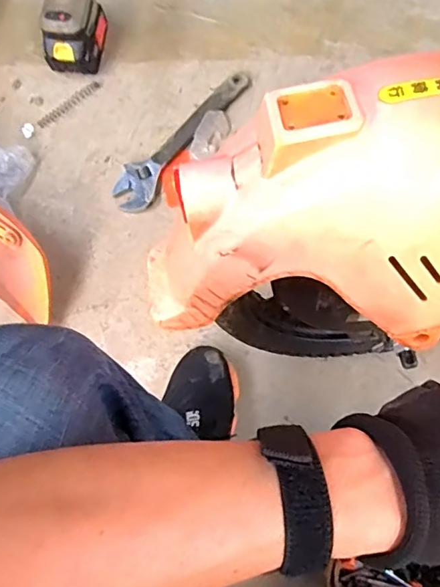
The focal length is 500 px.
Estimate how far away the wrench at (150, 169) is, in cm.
77.8
